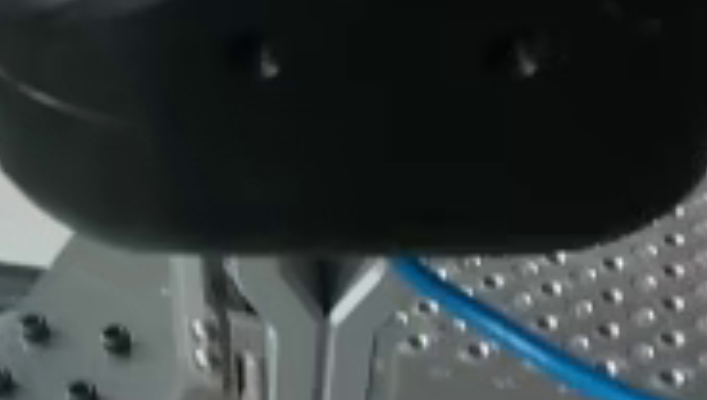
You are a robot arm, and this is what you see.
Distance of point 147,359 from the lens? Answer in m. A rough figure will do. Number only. 0.38
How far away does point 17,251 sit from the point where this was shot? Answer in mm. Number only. 1623
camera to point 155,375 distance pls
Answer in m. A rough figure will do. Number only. 0.38
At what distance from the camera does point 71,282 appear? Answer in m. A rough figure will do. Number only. 0.42
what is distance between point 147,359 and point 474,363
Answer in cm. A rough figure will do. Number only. 11
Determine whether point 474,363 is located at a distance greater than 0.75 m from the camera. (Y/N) N
